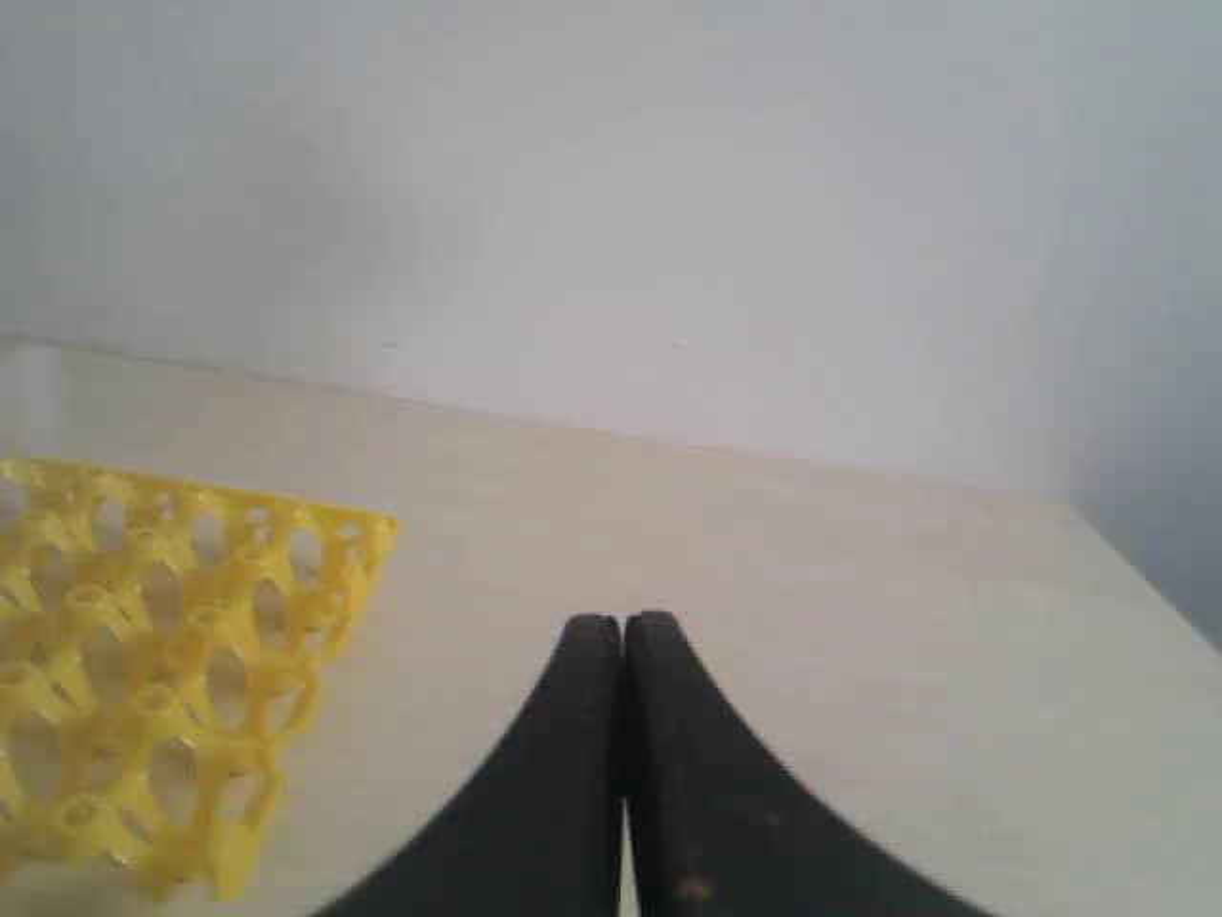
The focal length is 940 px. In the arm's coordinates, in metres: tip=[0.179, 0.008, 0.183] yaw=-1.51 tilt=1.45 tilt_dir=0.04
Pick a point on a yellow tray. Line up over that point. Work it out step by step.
Yellow tray: pixel (144, 660)
Spot straight below the gripper: below the image
Gap right in the image ≈ -0.144 m
Gap up in the image ≈ 0.189 m
Image right, in the arm's axes = (cos(yaw), sin(yaw)) = (cos(-1.51), sin(-1.51)) = (0.061, -0.998)
Image up, in the arm's axes = (-sin(yaw), cos(yaw)) = (0.998, 0.061)
Move = gap right × image right + gap up × image up = -0.144 × (0.061, -0.998) + 0.189 × (0.998, 0.061) = (0.180, 0.155) m
New position = tip + move = (0.179, 0.008) + (0.180, 0.155) = (0.359, 0.163) m
Length of the move = √(0.180² + 0.155²) = 0.238 m
Lined up to begin with (within 0.02 m)? 0.238 ≥ 0.02, so no
